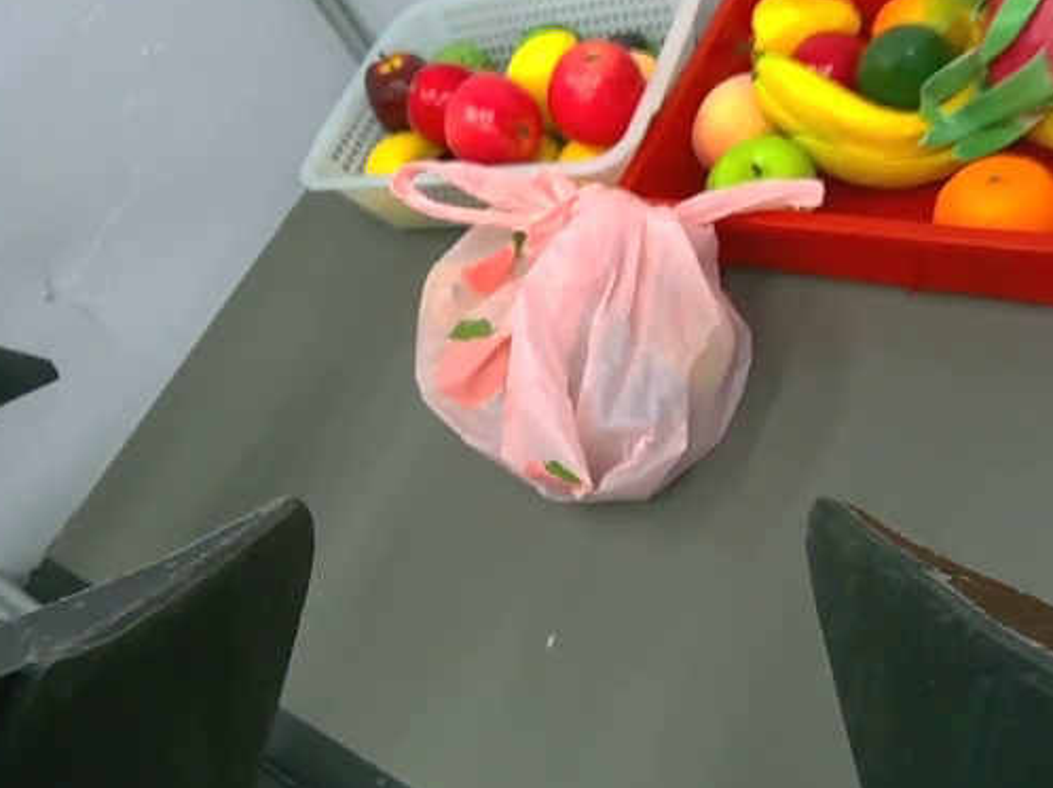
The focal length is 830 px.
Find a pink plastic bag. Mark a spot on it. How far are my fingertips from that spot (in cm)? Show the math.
Where the fingertips would meet: at (558, 512), depth: about 14.9 cm
Pink plastic bag: at (580, 362), depth: about 50.3 cm
Ahead = object depth - fingertip depth = 50.3 - 14.9 = 35.4 cm
Right of the fingertips: about 0.4 cm
Down from the fingertips: about -4.3 cm
Straight-line distance = sqrt(ahead^2 + right^2 + down^2) = sqrt(35.4^2 + 0.4^2 + (-4.3)^2) = 35.7 cm
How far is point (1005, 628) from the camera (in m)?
0.087
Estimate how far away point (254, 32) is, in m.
0.934
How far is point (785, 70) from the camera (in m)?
0.569
